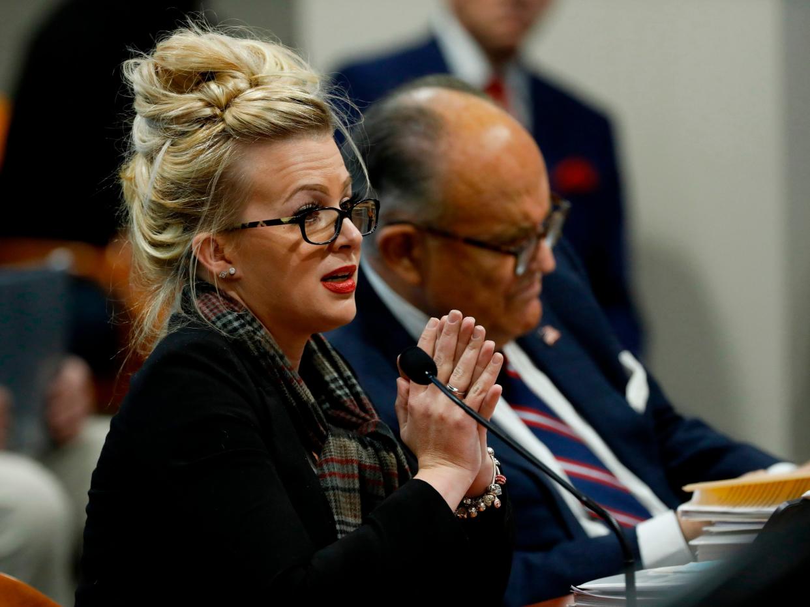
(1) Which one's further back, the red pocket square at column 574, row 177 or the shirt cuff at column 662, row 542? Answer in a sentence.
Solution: It would be the red pocket square.
